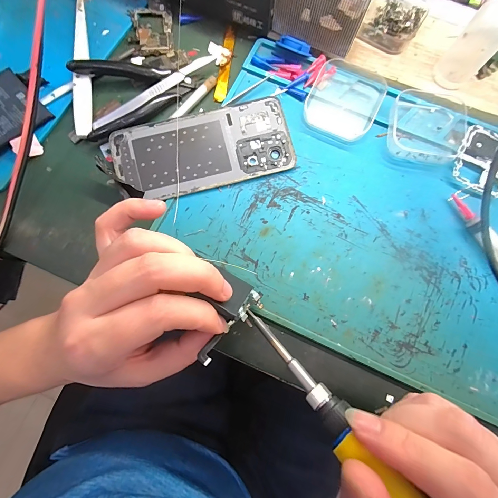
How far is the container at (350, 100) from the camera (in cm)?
24.9
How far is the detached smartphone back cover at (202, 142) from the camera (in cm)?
24.2
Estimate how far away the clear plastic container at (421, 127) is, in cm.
24.5
